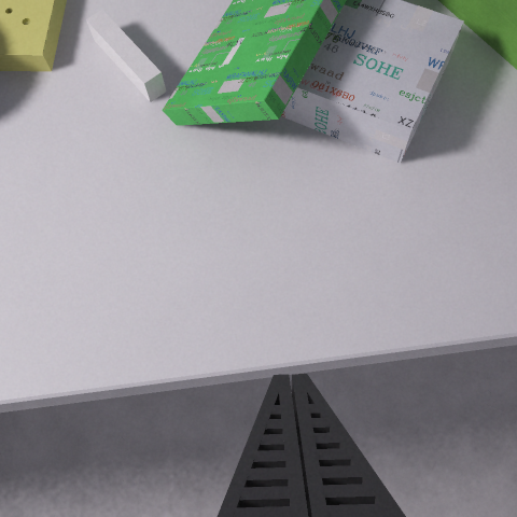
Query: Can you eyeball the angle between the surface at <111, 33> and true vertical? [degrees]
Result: 90
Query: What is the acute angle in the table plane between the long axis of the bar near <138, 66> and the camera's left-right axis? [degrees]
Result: 51
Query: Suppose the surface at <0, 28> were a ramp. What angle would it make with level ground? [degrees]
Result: 0
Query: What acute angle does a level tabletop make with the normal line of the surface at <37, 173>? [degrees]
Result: 90
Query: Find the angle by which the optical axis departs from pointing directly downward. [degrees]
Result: 22
